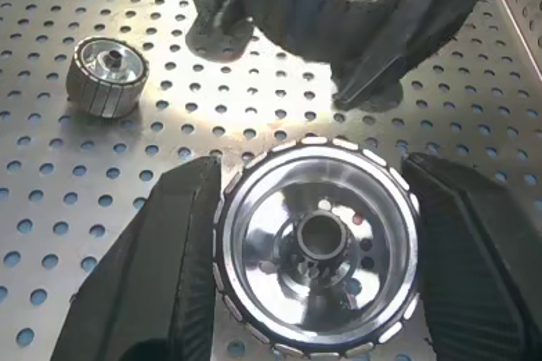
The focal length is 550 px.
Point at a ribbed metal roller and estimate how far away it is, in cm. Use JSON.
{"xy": [108, 71], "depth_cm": 24.8}
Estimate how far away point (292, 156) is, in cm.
9.8
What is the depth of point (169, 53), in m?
0.299
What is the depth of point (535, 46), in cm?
31.7
